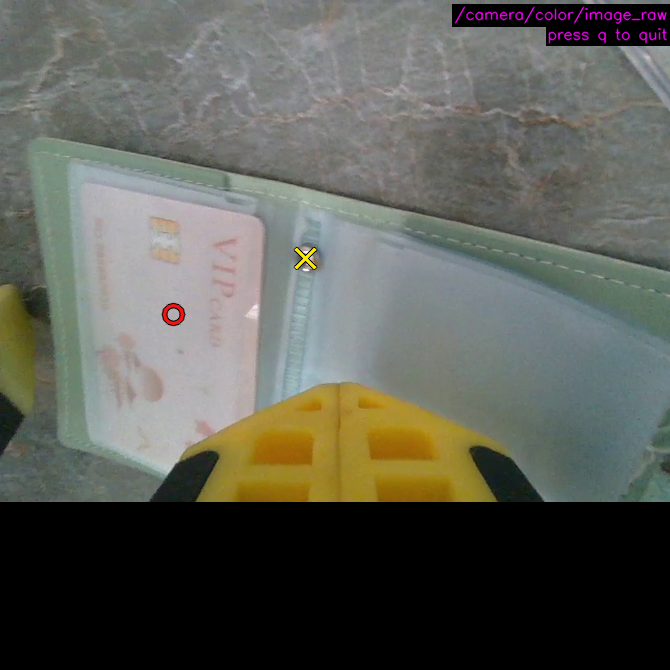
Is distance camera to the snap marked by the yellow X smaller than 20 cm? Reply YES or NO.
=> YES
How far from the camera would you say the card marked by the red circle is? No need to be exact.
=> 12 cm
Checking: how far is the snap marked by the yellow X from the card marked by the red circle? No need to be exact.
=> 5 cm
